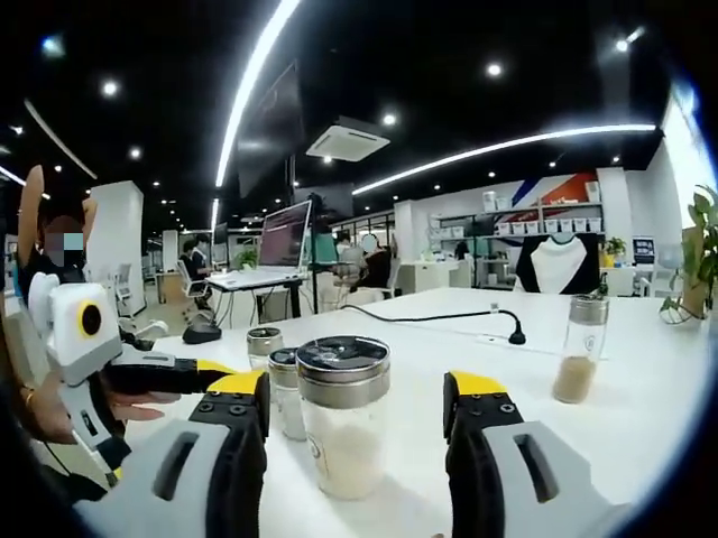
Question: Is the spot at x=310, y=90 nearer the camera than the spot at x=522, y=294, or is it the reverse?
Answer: the spot at x=522, y=294

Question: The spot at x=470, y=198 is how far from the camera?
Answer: ~16.6 feet

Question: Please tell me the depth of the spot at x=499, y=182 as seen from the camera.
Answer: ~14.8 feet

